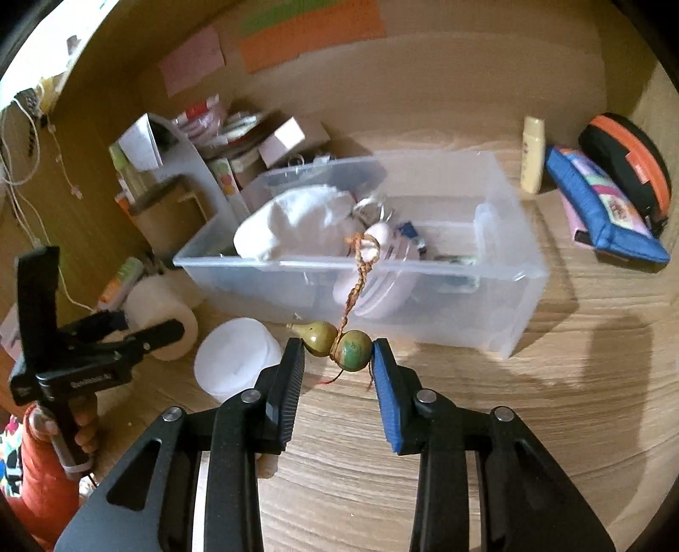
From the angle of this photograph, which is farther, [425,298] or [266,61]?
[266,61]

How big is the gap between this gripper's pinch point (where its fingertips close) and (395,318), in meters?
0.045

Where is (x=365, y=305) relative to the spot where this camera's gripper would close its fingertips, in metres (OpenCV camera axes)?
(0.016, -0.023, 0.025)

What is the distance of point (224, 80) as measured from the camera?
0.296 metres

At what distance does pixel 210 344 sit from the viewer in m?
0.176

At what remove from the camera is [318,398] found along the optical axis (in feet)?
0.524

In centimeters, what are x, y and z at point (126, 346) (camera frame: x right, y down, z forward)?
(-14.9, 4.5, 13.9)

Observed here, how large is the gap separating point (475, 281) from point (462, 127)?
11.17 inches

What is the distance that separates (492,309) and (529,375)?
6.4 centimetres

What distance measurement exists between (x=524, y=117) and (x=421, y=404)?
0.369m

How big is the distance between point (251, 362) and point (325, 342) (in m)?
0.069

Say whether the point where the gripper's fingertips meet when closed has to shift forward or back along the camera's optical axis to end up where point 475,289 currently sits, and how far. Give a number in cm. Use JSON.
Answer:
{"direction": "back", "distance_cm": 1.9}

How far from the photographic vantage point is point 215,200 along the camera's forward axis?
0.329 m

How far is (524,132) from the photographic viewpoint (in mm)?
221

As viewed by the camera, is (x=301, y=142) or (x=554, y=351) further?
(x=301, y=142)

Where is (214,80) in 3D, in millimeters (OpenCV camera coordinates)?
(-195, -327, 297)

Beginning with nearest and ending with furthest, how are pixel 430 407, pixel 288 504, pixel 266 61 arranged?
pixel 430 407 → pixel 288 504 → pixel 266 61

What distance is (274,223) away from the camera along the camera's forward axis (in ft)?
0.525

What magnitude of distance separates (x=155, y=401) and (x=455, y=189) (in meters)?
0.349

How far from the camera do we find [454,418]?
62 millimetres

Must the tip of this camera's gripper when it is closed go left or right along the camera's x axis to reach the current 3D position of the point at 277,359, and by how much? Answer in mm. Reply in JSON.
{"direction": "left", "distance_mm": 38}

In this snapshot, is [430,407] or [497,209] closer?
[430,407]

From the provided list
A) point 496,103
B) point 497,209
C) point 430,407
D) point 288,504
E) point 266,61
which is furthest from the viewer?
point 266,61

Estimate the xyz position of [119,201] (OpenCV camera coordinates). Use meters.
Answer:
(-0.387, -0.146, 0.334)

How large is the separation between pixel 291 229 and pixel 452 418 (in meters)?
0.139

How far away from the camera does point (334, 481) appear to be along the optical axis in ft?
0.384

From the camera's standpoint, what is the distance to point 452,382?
0.470 feet
